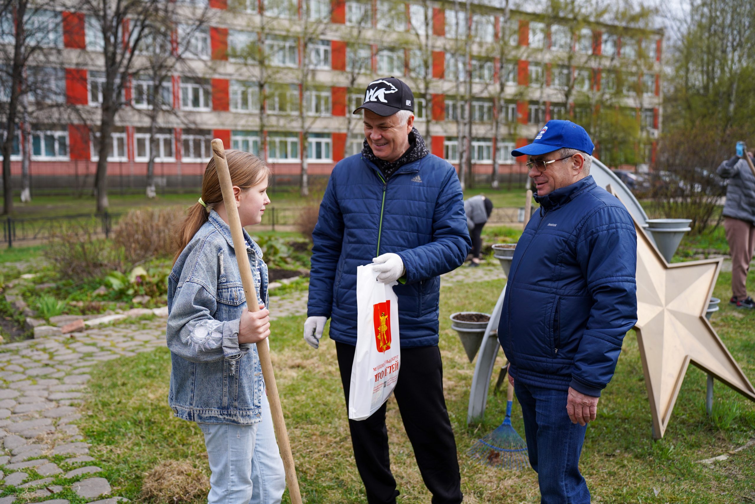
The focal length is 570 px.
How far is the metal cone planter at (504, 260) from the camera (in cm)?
419.9
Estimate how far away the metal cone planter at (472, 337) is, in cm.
438.3
